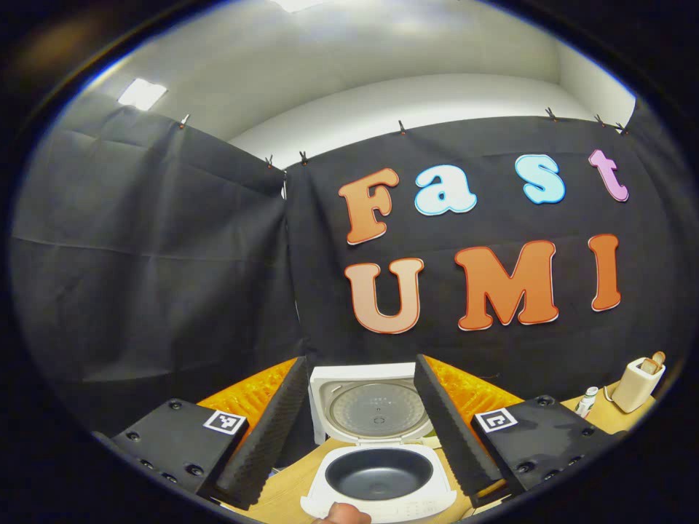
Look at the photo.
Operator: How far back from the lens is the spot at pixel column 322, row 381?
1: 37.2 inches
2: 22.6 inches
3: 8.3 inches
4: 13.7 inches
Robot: 4
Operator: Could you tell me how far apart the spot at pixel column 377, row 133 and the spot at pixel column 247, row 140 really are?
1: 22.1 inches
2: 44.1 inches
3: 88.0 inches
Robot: 2
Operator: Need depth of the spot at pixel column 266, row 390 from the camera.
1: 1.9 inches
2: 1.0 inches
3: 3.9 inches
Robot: 3
